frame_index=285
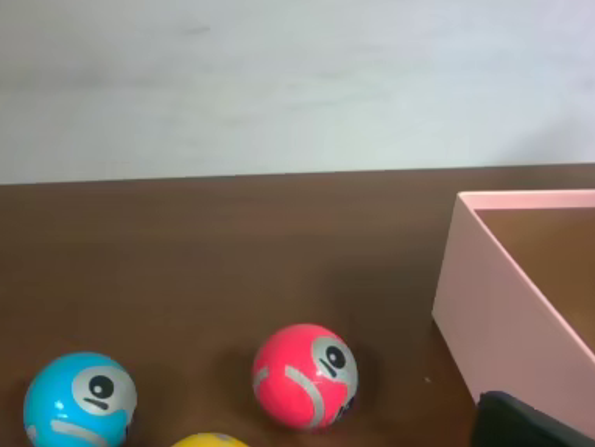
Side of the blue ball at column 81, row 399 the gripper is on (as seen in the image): right
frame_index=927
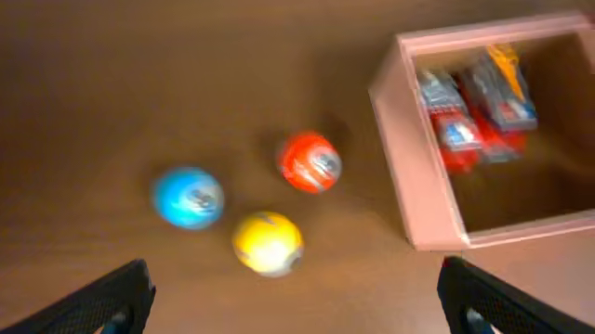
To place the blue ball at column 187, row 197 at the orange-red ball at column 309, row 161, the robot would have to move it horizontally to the right in the image.
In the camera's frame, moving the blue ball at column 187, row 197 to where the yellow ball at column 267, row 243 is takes 8 centimeters right, 4 centimeters down and 1 centimeter back.
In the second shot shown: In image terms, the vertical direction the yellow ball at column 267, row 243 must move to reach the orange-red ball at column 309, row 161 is up.
